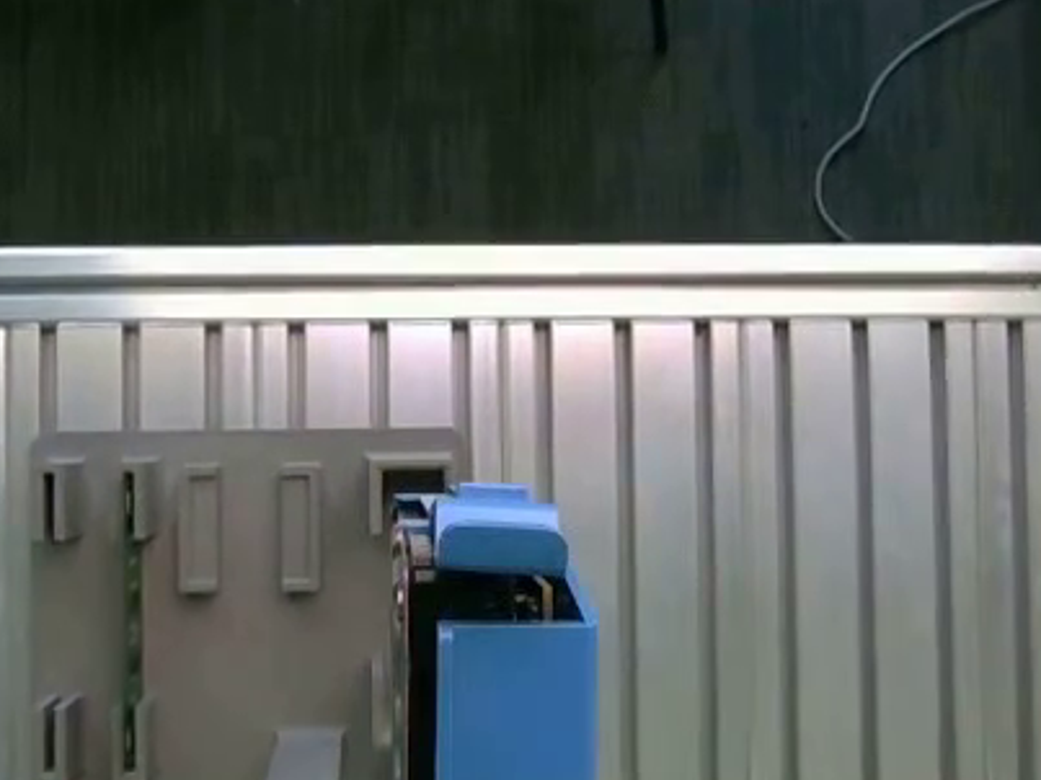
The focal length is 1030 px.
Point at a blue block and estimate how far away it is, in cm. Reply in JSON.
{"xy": [492, 528], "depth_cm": 12.7}
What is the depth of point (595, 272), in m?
0.50
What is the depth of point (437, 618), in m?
0.12
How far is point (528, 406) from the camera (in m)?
0.50
